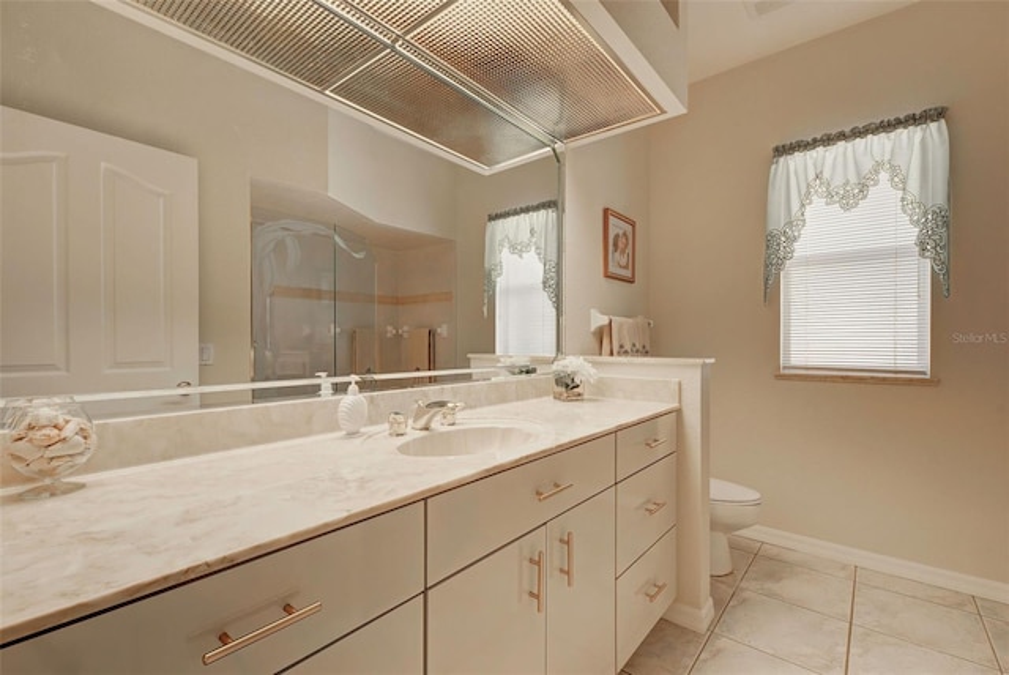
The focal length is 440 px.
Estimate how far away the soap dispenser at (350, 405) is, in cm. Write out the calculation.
Edges: (352, 375), (352, 435)
Physical span: about 15.5 cm
Span in the image = 435 - 375 = 60 px
Depth = focal length * physical span / span in the image = 440 * 15.5 / 60 = 113.7 cm
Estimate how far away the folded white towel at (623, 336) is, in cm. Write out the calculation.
Edges: (602, 338), (650, 338)
Physical span: about 24.9 cm
Span in the image = 650 - 602 = 48 px
Depth = focal length * physical span / span in the image = 440 * 24.9 / 48 = 228.2 cm
